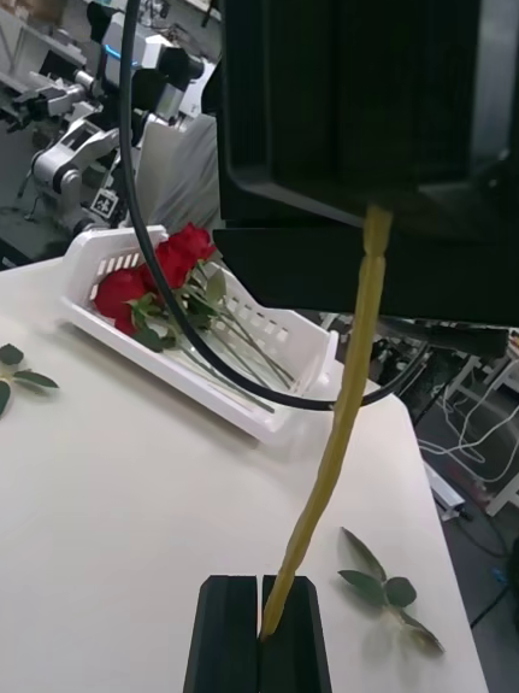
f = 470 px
Check: the red flowers at 174,263 nearer than 3 ft to camera?
Yes

Based on this photo, what's the distance between the red flowers at 174,263 and the spot at 237,389? Tell me briefly.
That's roughly 0.7 ft.

Which one is farther, camera-wise: the spot at 376,471 or the spot at 479,597? Tell me briefly.
The spot at 479,597 is deeper.

Estimate the distance that separates the spot at 428,428 and the spot at 290,427. Tell me briefly.
Close to 9.4 ft.

Give me the range from the camera to the spot at 290,427. Tell me briefly.
The camera is 2.1 ft from the spot at 290,427.

What is the distance between the camera and the spot at 509,582? Tell me briefly.
7.0 ft or so.

